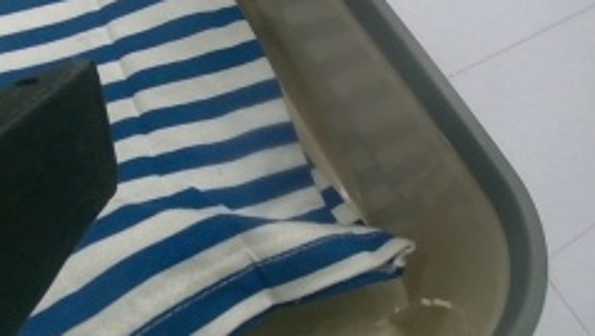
What's the range from the camera to the folded blue-and-white striped cloth at (168, 93)? Report lengths in inches.
Answer:
8.2 inches
From the point at (481, 36), how far is the folded blue-and-white striped cloth at (168, 93)? Report lengths in inches.
Answer:
6.3 inches
I want to know how far the point at (481, 36) is from the camera. Report lengths in inches.
Answer:
10.5 inches
How far back from the lens is the point at (548, 38)? Report lengths in inches.
Answer:
10.6 inches
Please tell me whether the point at (526, 237) or the point at (449, 36) is farther from the camera.
Answer:
the point at (449, 36)
Could you work out the distance between the point at (526, 237) and the point at (377, 190)? Report lengths in inches.
Answer:
3.0 inches
